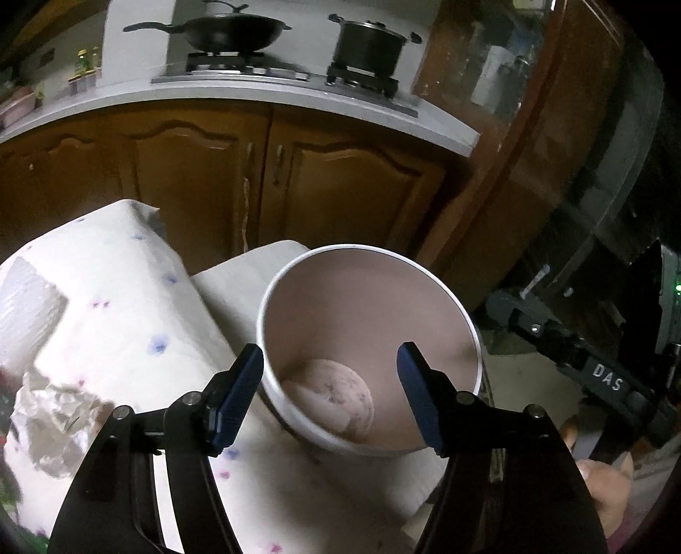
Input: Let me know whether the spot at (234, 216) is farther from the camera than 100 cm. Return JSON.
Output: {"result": false}
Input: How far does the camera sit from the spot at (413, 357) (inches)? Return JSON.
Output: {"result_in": 3.9}
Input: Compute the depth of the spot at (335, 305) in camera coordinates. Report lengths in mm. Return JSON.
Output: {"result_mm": 317}
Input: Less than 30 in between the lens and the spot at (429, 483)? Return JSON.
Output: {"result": true}
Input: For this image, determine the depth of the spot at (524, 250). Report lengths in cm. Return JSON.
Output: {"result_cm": 59.7}
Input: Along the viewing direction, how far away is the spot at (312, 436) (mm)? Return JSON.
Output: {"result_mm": 150}
